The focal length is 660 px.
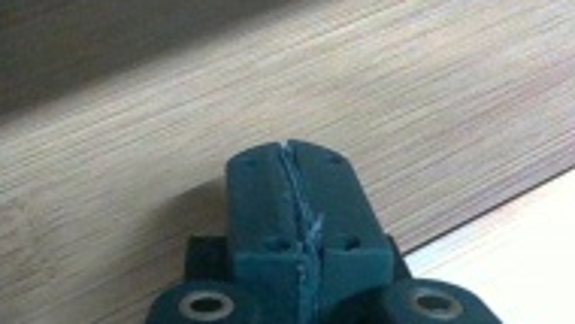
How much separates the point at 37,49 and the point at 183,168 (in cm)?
4.3

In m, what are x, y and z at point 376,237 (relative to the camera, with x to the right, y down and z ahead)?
(0.010, 0.009, 0.079)

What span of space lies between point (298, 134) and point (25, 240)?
0.180 feet

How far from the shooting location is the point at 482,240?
12.0cm

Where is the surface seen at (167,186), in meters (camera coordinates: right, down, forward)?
(-0.023, 0.005, 0.121)

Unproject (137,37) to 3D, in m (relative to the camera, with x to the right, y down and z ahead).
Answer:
(-0.032, -0.027, 0.139)

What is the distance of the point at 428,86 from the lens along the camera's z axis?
137 millimetres

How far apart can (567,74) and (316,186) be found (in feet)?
0.256

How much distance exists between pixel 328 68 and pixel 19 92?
64mm

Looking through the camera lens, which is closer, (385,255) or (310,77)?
(385,255)

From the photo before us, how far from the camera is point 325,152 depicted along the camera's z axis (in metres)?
0.096

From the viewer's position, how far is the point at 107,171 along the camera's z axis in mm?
122

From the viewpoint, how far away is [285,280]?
0.076 m

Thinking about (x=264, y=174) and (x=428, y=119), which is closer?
(x=264, y=174)

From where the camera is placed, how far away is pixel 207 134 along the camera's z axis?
0.128 meters

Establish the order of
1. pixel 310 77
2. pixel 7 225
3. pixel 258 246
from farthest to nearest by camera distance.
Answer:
pixel 310 77 → pixel 7 225 → pixel 258 246

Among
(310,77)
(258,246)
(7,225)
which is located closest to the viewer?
(258,246)

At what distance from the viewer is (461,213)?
12.3 centimetres

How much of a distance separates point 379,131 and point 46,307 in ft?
0.230

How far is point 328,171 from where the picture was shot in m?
0.091

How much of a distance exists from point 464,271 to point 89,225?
6.7cm

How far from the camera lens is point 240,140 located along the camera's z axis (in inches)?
5.03
